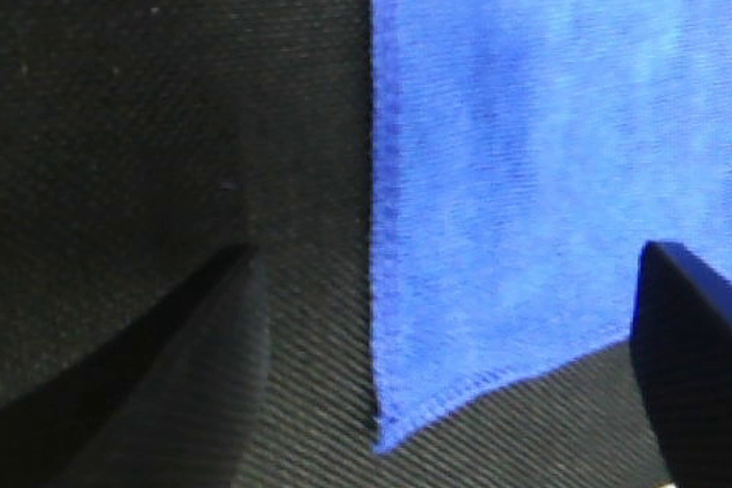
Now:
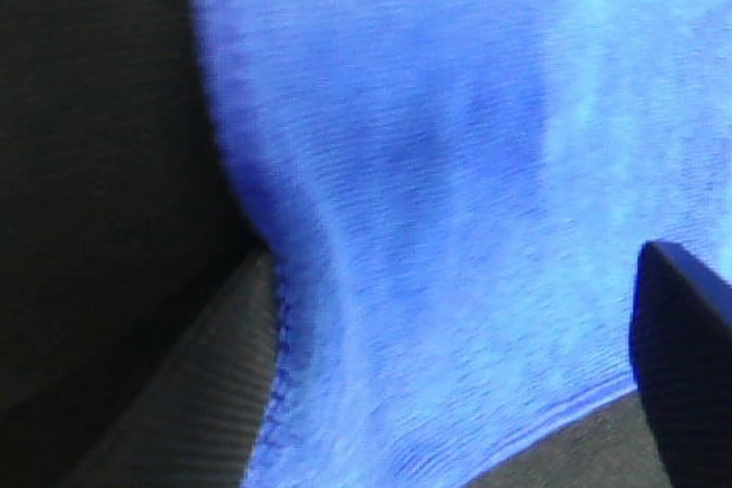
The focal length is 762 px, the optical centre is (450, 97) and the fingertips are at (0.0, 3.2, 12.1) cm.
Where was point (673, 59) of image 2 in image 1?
out of view
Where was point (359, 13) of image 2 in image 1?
out of view
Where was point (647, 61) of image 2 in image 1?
[721, 5]
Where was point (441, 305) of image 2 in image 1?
[548, 193]
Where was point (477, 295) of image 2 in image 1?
[577, 190]
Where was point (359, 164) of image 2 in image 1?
[485, 59]
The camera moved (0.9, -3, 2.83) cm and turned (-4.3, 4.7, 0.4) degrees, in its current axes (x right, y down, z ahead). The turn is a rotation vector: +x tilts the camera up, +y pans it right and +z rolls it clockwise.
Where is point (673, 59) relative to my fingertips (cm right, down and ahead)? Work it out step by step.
Match in image 1: out of view, so can't triangulate
Estimated depth ≈ 16.9 cm
Right of the camera = (x − centre x) × depth / focal length = (673 − 450) × 16.9 / 762 = 4.9 cm
Down from the camera = (y − centre y) × depth / focal length = (59 − 97) × 16.9 / 762 = -0.8 cm
From the fingertips = (right, down, depth) − fingertips = (4.9, -0.8, 16.9) − (0.0, 3.2, 12.1) = (4.9, -4.0, 4.8) cm
Would the fingertips close on that exact spot? no
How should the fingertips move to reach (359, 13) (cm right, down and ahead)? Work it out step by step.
Match in image 1: out of view, so can't triangulate
Estimated depth ≈ 11.8 cm
Right of the camera = (x − centre x) × depth / focal length = (359 − 450) × 11.8 / 762 = -1.4 cm
Down from the camera = (y − centre y) × depth / focal length = (13 − 97) × 11.8 / 762 = -1.3 cm
From the fingertips = (right, down, depth) − fingertips = (-1.4, -1.3, 11.8) − (0.0, 3.2, 12.1) = (-1.4, -4.5, -0.3) cm
Would the fingertips close on that exact spot? no
